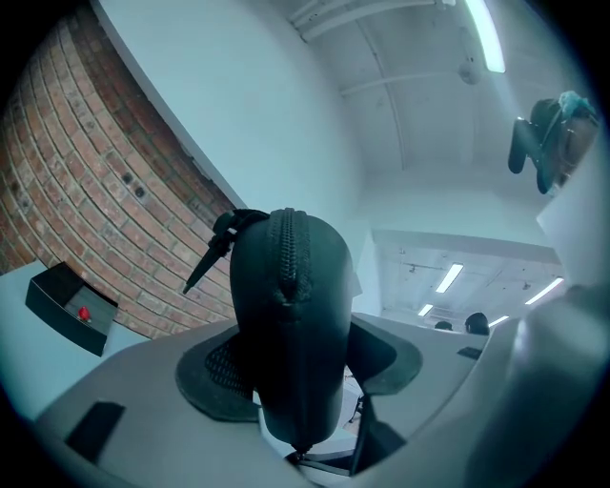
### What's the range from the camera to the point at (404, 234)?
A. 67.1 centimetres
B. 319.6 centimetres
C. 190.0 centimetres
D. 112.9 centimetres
D

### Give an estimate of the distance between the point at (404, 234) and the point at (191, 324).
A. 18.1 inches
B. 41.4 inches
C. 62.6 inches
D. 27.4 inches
C

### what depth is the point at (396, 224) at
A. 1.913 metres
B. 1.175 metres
B

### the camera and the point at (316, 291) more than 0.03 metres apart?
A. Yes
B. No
A

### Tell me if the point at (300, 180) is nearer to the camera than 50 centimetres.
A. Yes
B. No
B

